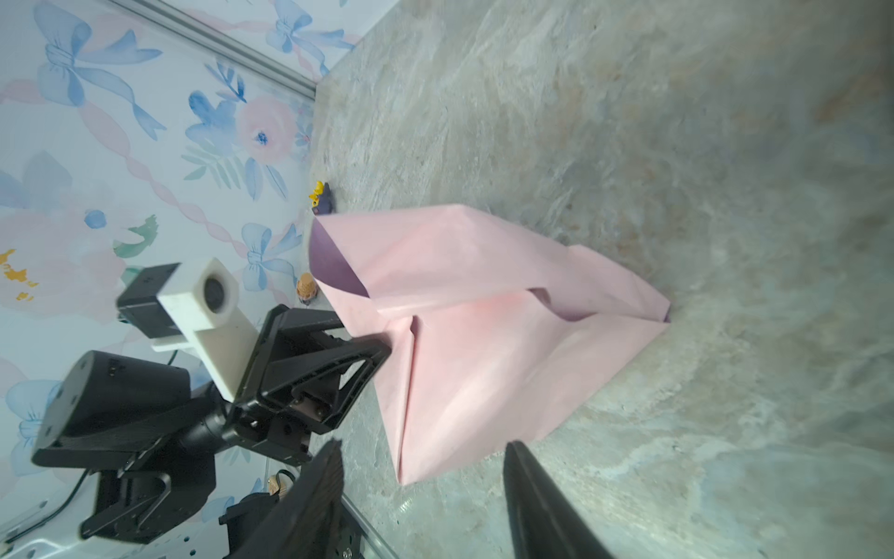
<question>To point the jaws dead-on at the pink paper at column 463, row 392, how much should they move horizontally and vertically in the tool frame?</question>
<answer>right by 1.7 cm / down by 3.1 cm</answer>
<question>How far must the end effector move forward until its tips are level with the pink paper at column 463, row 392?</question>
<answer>about 5.6 cm</answer>
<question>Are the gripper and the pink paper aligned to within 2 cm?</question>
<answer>no</answer>
